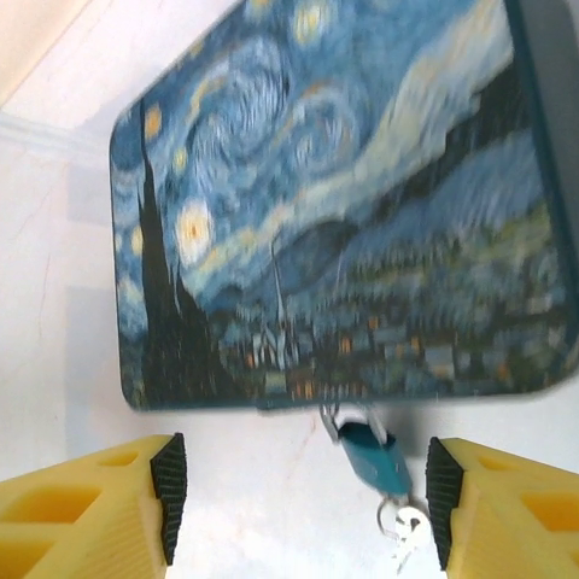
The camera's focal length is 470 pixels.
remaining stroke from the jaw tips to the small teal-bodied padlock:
55 millimeters
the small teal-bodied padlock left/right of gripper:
right
